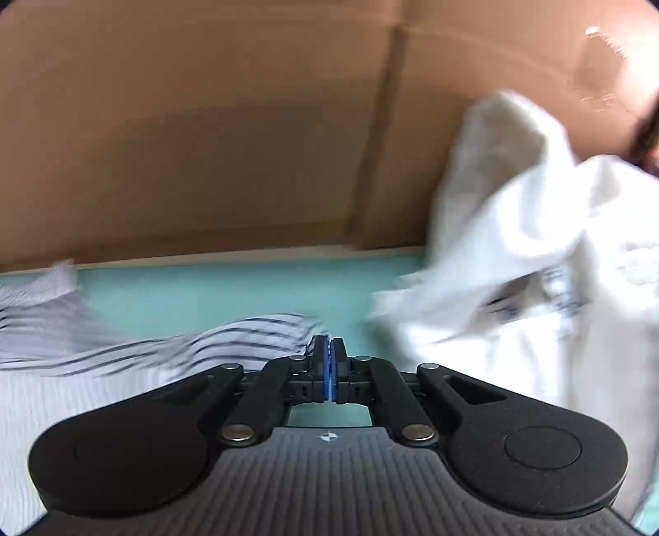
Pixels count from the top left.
Checking the point at column 201, row 63 against the point at column 162, row 320, the farther from the camera turns out to be the point at column 162, row 320.
The camera is separated from the point at column 515, row 45 by 0.139 meters.
Of the point at column 318, row 71 and the point at column 242, row 214, the more remote from the camera is the point at column 242, row 214.
